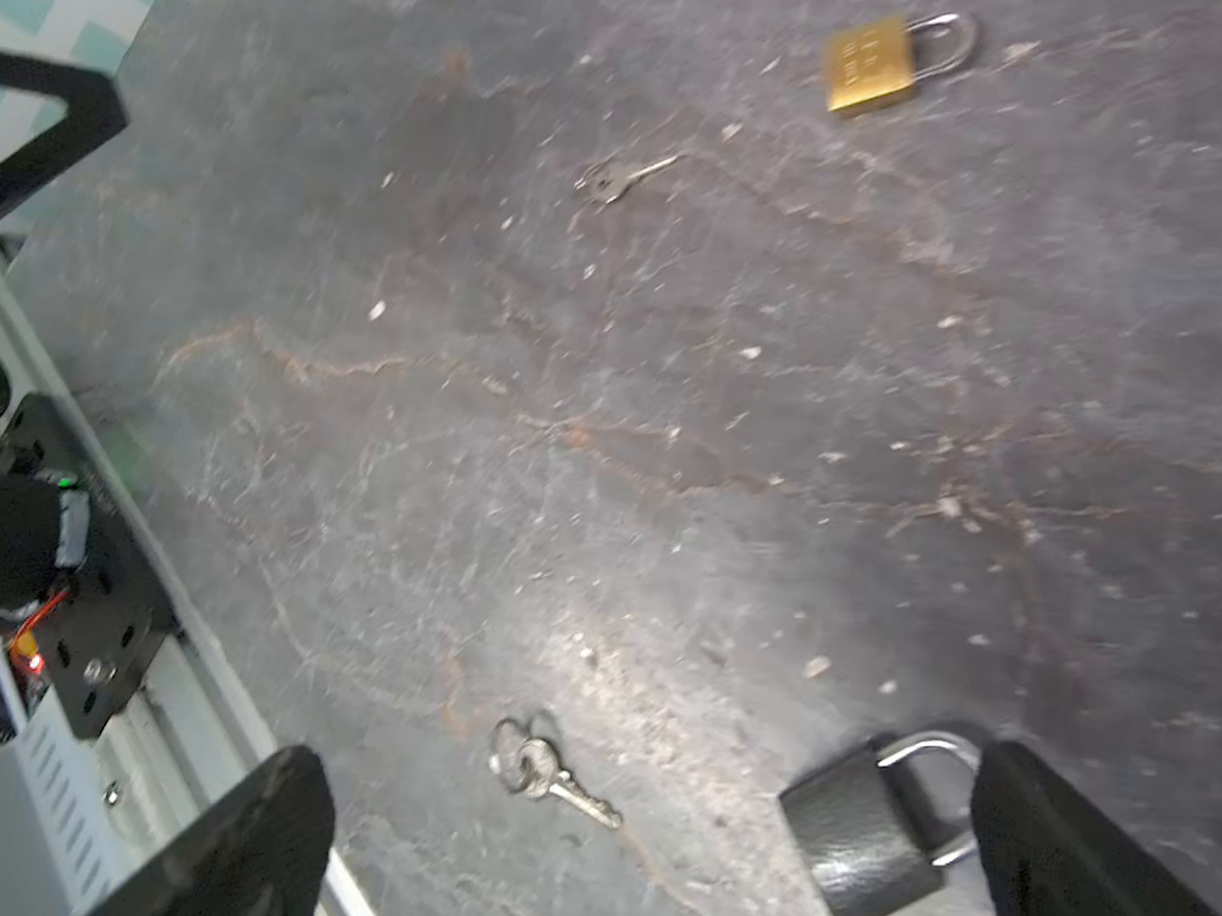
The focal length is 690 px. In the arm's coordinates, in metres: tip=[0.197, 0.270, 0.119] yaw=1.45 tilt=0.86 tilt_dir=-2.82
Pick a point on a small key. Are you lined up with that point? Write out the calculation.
Small key: pixel (610, 176)
Spot straight below the gripper: (822, 709)
Offset right in the picture ~ -0.065 m
Offset up in the picture ~ 0.170 m
Picture right, in the arm's axes = (cos(yaw), sin(yaw)) = (cos(1.45), sin(1.45)) = (0.121, 0.993)
Picture up, in the arm's axes = (-sin(yaw), cos(yaw)) = (-0.993, 0.121)
Move = offset right * picture right + offset up * picture up = -0.065 * (0.121, 0.993) + 0.170 * (-0.993, 0.121) = (-0.177, -0.044) m
Goal = tip + move = (0.197, 0.270) + (-0.177, -0.044) = (0.020, 0.226) m
Length of the move = sqrt((-0.177)**2 + (-0.044)**2) = 0.182 m
Lined up (within 0.02 m)? 0.182 >= 0.02, so no
